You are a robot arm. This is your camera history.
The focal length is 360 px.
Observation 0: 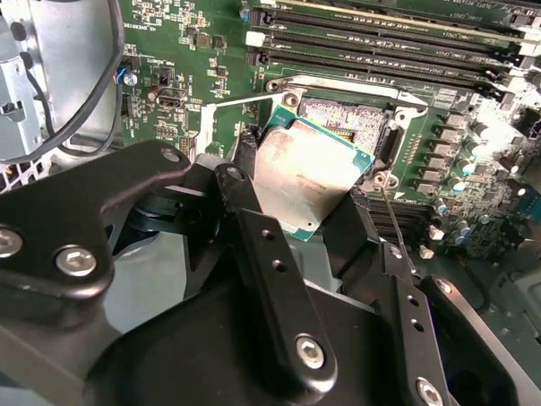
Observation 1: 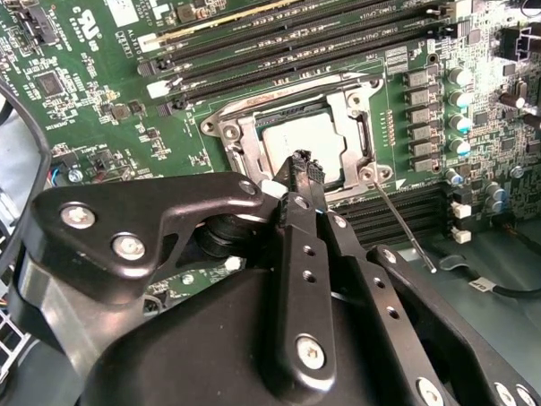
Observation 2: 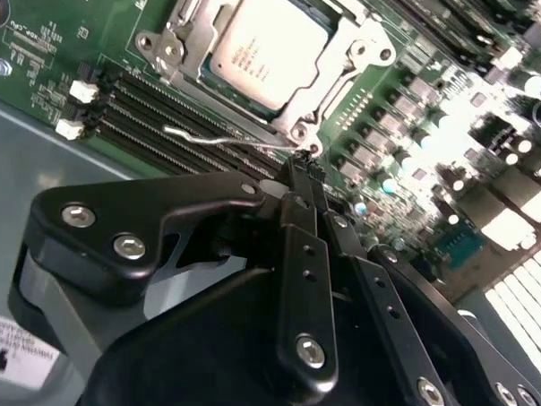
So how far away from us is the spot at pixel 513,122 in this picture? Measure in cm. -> 18 centimetres
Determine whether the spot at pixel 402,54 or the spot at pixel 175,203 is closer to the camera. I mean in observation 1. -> the spot at pixel 175,203
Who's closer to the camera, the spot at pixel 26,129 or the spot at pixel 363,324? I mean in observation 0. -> the spot at pixel 363,324
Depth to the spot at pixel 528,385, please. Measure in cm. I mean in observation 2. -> 8 centimetres
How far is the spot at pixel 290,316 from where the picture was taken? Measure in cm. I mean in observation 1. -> 7 centimetres
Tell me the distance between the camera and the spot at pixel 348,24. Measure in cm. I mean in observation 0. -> 19 centimetres
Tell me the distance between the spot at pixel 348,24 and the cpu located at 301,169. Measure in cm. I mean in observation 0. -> 10 centimetres
